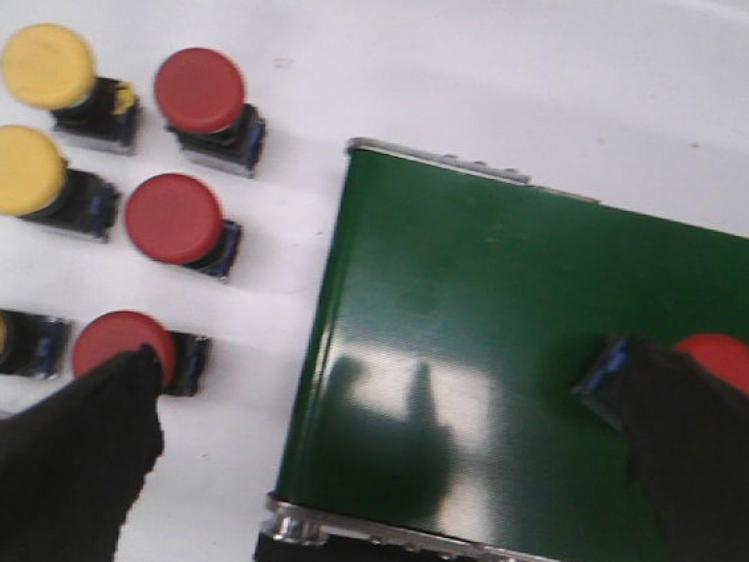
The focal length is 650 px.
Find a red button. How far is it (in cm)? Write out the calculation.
Pixel: (200, 88)
Opposite edges: (155, 90), (244, 90)
Size in pixels = 244 - 155 = 89 px
True size ~ 3.6 cm
Depth = focal length * true size / size in pixels = 650 * 3.6 / 89 = 26.3 cm
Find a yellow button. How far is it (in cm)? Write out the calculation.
Pixel: (47, 61)
Opposite edges: (48, 24), (48, 109)
Size in pixels = 109 - 24 = 85 px
True size ~ 3.5 cm
Depth = focal length * true size / size in pixels = 650 * 3.5 / 85 = 26.8 cm
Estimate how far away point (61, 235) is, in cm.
32.8
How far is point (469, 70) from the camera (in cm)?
36.8
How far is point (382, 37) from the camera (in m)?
0.366
